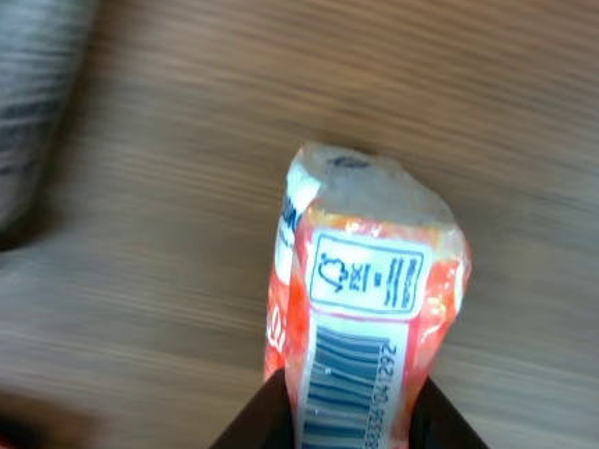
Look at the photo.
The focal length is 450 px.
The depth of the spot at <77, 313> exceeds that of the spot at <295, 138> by 2.3 cm.
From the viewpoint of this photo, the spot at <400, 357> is 7.9 cm away.
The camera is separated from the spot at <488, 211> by 12.0 cm.
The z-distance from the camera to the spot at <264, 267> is 13.1 cm.
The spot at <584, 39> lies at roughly 10.3 cm from the camera.
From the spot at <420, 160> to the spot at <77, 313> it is 10.8 cm.
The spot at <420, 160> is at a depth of 11.7 cm.
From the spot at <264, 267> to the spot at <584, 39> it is 10.2 cm.
